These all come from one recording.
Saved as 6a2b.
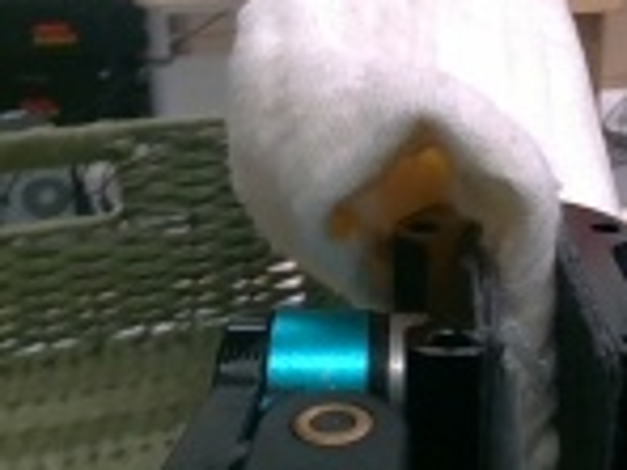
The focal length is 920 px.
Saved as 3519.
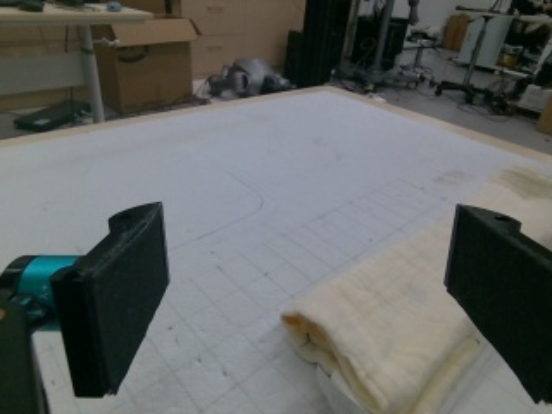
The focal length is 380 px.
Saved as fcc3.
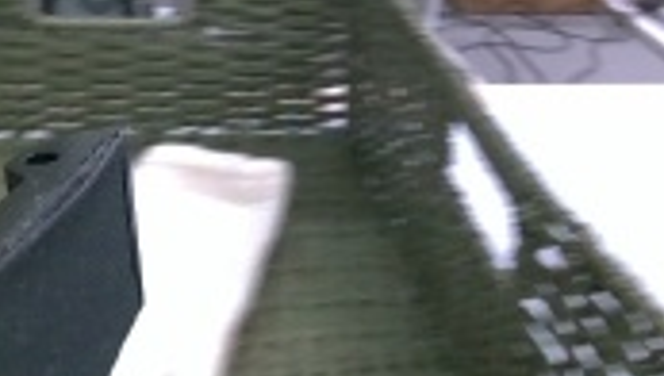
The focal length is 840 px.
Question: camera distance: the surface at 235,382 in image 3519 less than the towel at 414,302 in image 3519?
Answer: Yep.

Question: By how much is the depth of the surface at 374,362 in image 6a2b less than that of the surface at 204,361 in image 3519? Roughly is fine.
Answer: 96 millimeters.

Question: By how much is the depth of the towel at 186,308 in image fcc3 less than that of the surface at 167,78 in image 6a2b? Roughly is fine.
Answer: 1650 millimeters.

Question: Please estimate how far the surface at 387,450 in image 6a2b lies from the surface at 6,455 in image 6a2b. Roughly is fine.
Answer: About 379 millimeters.

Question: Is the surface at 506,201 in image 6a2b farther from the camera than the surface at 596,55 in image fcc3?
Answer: Nope.

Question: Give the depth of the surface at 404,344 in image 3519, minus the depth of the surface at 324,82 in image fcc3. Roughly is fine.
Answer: -290 millimeters.

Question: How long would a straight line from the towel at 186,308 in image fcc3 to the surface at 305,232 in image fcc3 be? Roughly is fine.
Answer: About 86 millimeters.

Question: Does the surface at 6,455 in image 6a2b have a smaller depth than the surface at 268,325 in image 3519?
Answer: Nope.

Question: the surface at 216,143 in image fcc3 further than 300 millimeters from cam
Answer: Yep.

